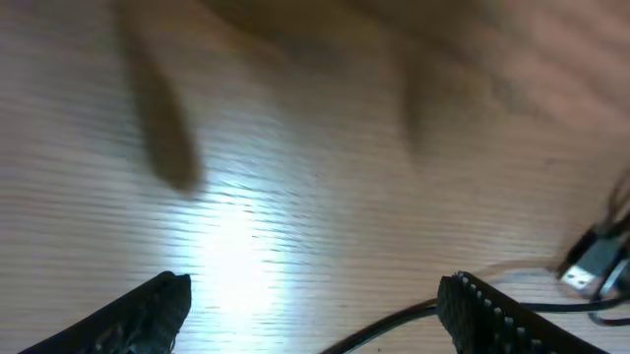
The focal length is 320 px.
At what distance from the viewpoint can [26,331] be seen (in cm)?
12.4

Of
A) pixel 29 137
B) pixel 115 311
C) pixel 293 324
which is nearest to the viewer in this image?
pixel 115 311

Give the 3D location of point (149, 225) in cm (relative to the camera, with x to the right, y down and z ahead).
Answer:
(-6.1, 1.8, 11.6)

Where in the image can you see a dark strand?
(381, 325)

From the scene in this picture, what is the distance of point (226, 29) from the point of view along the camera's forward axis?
94mm

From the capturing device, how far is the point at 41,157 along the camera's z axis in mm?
99

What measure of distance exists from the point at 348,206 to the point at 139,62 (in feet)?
0.287

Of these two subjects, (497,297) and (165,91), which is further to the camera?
(165,91)

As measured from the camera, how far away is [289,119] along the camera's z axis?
109 millimetres

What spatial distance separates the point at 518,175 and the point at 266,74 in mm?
117

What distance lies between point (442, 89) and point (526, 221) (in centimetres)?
8.7

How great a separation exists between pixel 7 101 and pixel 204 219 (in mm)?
66

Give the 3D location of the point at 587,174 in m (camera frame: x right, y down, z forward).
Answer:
(0.128, -0.001, 0.150)

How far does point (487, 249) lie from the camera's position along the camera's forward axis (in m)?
0.158

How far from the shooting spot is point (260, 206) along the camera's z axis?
0.121 metres

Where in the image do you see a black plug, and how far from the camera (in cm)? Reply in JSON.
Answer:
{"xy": [588, 267], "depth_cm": 18.1}

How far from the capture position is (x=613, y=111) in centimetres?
13.7

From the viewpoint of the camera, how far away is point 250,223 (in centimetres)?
12.4

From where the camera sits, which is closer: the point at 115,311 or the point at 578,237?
the point at 115,311
